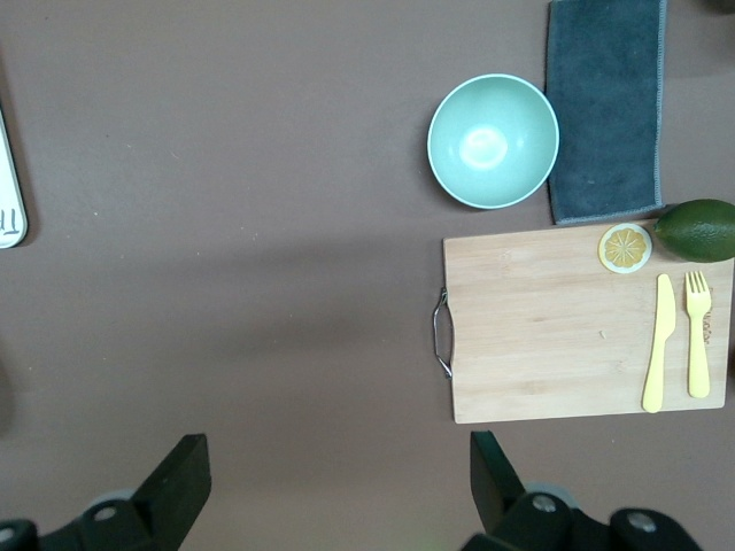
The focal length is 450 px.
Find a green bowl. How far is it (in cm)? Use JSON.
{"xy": [494, 131], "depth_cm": 48.8}
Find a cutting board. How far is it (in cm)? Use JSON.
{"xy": [555, 330], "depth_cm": 52.7}
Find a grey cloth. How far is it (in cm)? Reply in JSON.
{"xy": [605, 43], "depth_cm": 47.0}
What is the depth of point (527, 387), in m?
0.54
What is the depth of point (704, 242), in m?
0.44
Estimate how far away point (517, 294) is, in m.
0.52
